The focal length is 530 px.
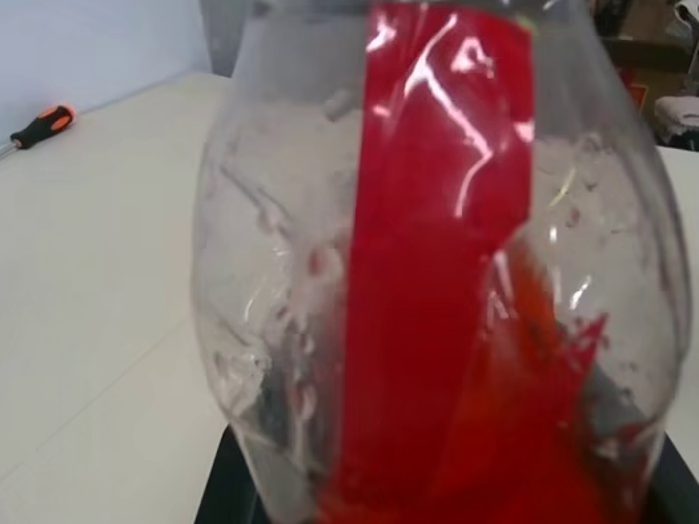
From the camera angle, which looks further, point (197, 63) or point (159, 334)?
point (197, 63)

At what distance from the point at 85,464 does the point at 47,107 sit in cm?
56.7

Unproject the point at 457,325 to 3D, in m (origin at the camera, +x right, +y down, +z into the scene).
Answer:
(0.015, 0.009, 0.071)

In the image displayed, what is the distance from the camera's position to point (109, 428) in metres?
0.295

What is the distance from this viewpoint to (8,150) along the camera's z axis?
621mm

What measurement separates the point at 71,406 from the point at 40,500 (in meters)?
0.059

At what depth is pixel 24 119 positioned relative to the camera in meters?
0.662

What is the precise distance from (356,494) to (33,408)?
12.35 inches

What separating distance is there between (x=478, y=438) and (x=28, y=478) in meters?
0.292

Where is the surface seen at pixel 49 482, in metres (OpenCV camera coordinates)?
(-0.154, 0.114, 0.272)

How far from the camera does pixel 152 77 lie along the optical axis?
0.829 meters

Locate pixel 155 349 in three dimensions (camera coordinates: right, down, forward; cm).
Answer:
(-12.5, 5.7, 34.3)

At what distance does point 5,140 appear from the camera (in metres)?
0.645

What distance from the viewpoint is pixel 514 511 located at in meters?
0.066

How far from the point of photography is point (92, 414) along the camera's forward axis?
0.304 metres

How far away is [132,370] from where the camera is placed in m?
0.329

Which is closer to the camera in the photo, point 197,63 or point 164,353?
point 164,353

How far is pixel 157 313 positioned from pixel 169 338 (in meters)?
0.030

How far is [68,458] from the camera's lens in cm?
28.2

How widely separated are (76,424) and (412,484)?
0.293 m
